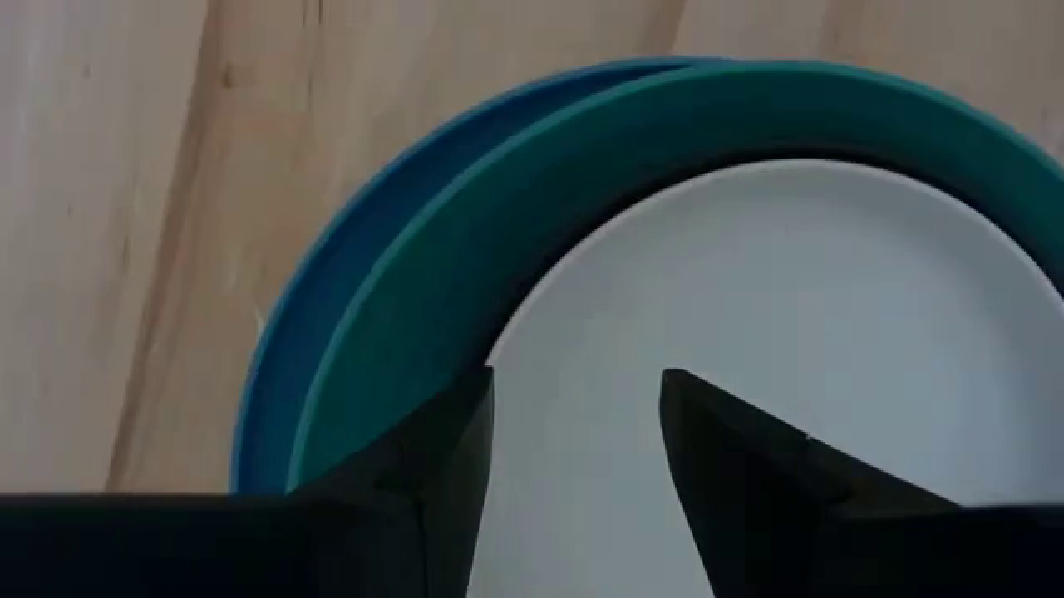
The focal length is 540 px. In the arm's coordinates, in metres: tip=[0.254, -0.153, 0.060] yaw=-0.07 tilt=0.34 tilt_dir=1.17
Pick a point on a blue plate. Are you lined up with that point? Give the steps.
Blue plate: at (318, 308)
Where the gripper would land: (543, 356)
Gap right in the image ≈ -0.067 m
Gap up in the image ≈ 0.017 m
Image right, in the arm's axes = (cos(yaw), sin(yaw)) = (cos(-0.07), sin(-0.07)) = (0.998, -0.070)
Image up, in the arm's axes = (-sin(yaw), cos(yaw)) = (0.070, 0.998)
Move = gap right * image right + gap up * image up = -0.067 * (0.998, -0.070) + 0.017 * (0.070, 0.998) = (-0.066, 0.022) m
New position = tip + move = (0.254, -0.153) + (-0.066, 0.022) = (0.188, -0.131) m
Distance to move = sqrt((-0.066)^2 + 0.022^2) = 0.070 m
Lined up (within 0.02 m)? 0.070 >= 0.02, so no
